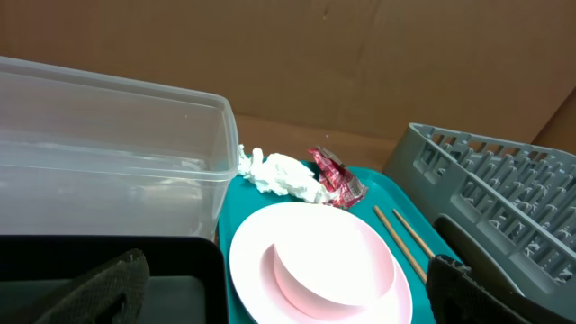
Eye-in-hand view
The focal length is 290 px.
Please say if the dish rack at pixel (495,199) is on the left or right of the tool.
From what I can see, right.
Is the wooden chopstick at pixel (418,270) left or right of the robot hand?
Confirmed: right.
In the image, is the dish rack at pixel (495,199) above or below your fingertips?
The dish rack at pixel (495,199) appears above the fingertips in the image.
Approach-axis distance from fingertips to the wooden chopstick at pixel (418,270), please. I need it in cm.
Still 18.5 cm.
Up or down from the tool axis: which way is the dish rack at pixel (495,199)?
Move down.
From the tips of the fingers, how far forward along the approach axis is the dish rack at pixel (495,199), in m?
Approx. 0.242 m.
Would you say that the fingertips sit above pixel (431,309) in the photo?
Yes.
